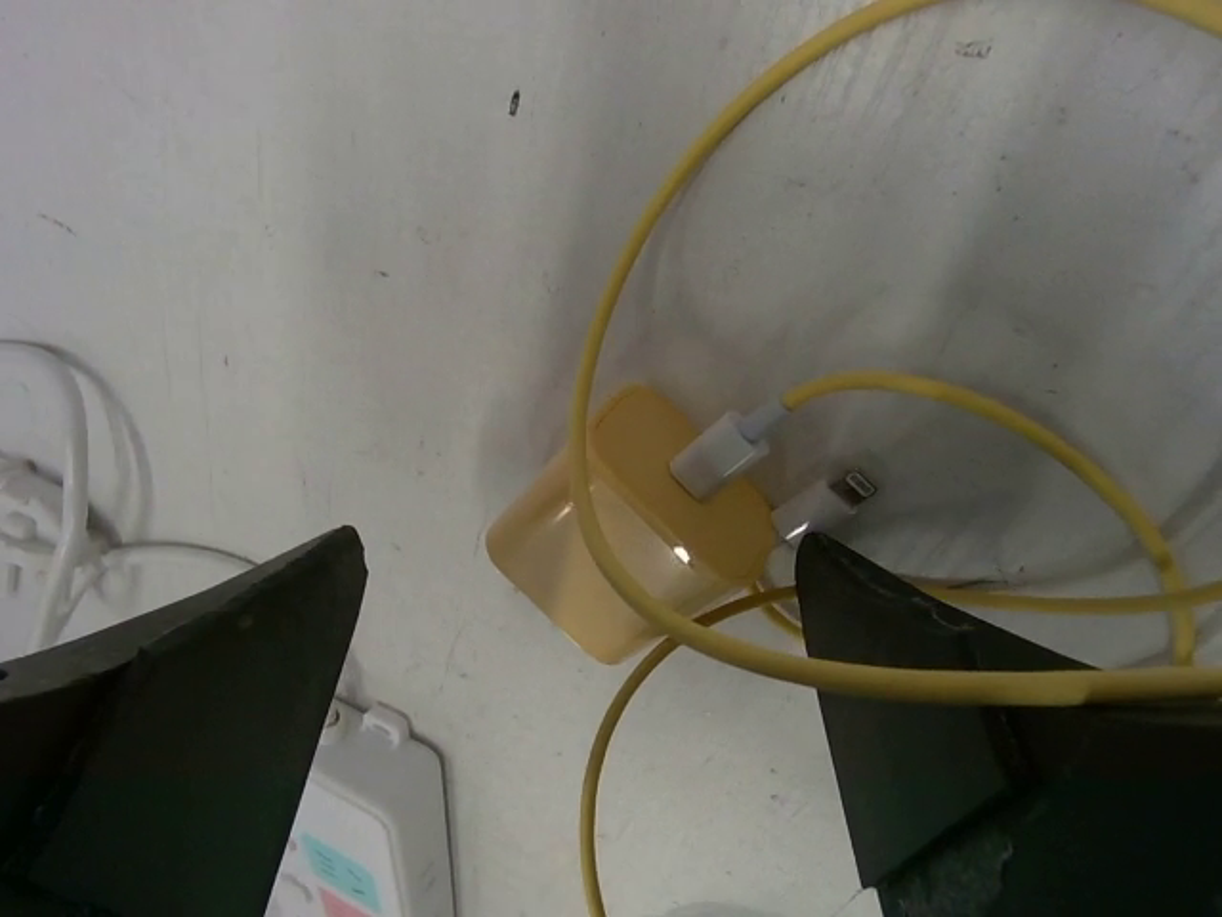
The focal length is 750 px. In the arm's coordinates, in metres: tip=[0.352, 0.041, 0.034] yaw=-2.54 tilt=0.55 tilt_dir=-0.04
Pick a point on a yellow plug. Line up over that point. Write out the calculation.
Yellow plug: pixel (694, 553)
Going straight down, the gripper lands at: (579, 552)
Error right in the picture ≈ 0.025 m
Error up in the picture ≈ 0.012 m
Picture right, in the arm's axes = (cos(yaw), sin(yaw)) = (cos(-2.54), sin(-2.54)) = (-0.824, -0.566)
Picture up, in the arm's axes = (-sin(yaw), cos(yaw)) = (0.566, -0.824)
Move = error right × picture right + error up × picture up = 0.025 × (-0.824, -0.566) + 0.012 × (0.566, -0.824) = (-0.014, -0.024) m
New position = tip + move = (0.352, 0.041) + (-0.014, -0.024) = (0.338, 0.017) m
Distance to move = √((-0.014)² + (-0.024)²) = 0.028 m
Lined up already (within 0.02 m)? 0.028 ≥ 0.02, so no
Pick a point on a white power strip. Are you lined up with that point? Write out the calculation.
White power strip: pixel (367, 854)
Going straight down, the gripper lands at: (579, 552)
Error right in the picture ≈ -0.083 m
Error up in the picture ≈ -0.158 m
Picture right, in the arm's axes = (cos(yaw), sin(yaw)) = (cos(-2.54), sin(-2.54)) = (-0.824, -0.566)
Picture up, in the arm's axes = (-sin(yaw), cos(yaw)) = (0.566, -0.824)
Move = error right × picture right + error up × picture up = -0.083 × (-0.824, -0.566) + (-0.158) × (0.566, -0.824) = (-0.021, 0.177) m
New position = tip + move = (0.352, 0.041) + (-0.021, 0.177) = (0.331, 0.218) m
Distance to move = √((-0.021)² + 0.177²) = 0.178 m
Lined up (within 0.02 m)? 0.178 ≥ 0.02, so no
